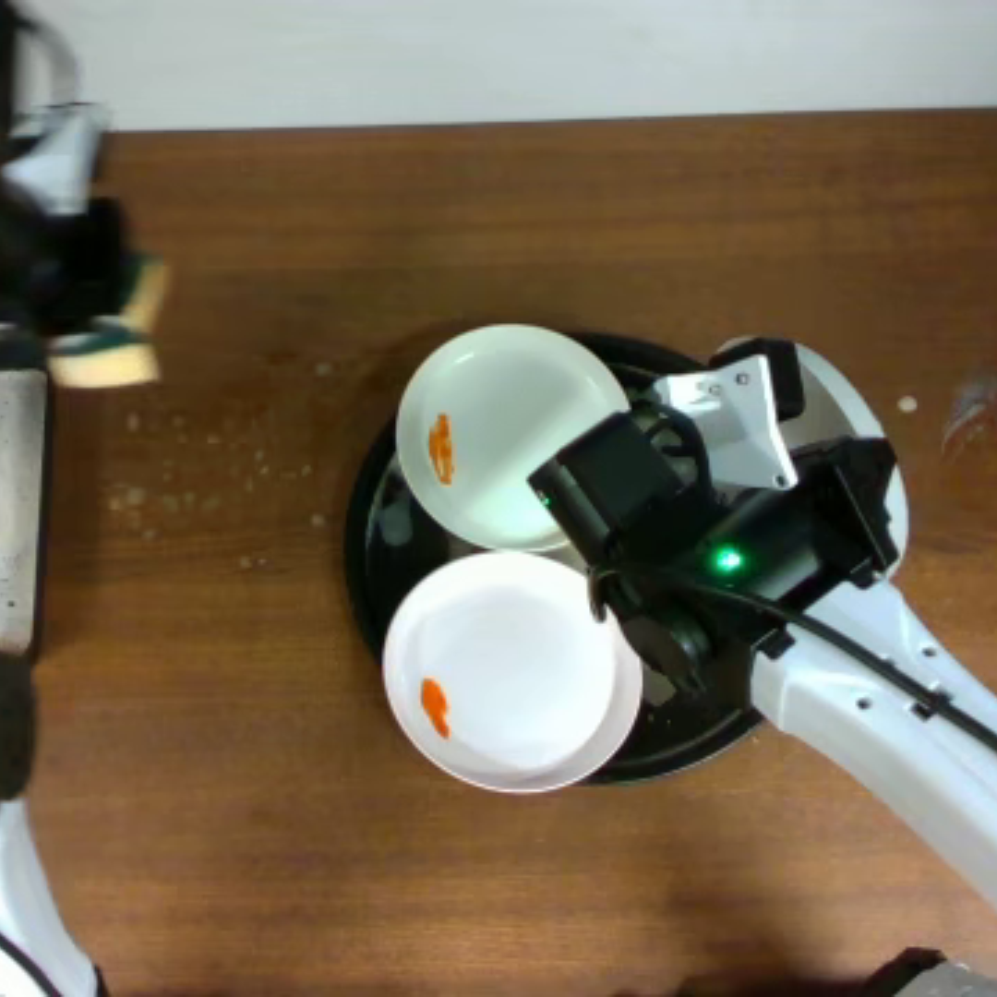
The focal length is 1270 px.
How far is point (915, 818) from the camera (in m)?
0.483
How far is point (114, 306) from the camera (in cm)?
67.4
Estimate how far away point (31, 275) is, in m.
0.636
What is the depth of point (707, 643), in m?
0.526
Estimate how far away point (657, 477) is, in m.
0.588
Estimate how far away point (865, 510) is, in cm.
62.2
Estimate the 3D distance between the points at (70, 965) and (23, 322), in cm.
34.3
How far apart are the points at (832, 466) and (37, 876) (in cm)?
44.1
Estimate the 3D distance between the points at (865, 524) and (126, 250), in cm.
40.8
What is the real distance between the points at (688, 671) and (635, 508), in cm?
8.7
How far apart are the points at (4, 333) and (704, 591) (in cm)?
40.9
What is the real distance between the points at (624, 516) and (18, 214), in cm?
31.8
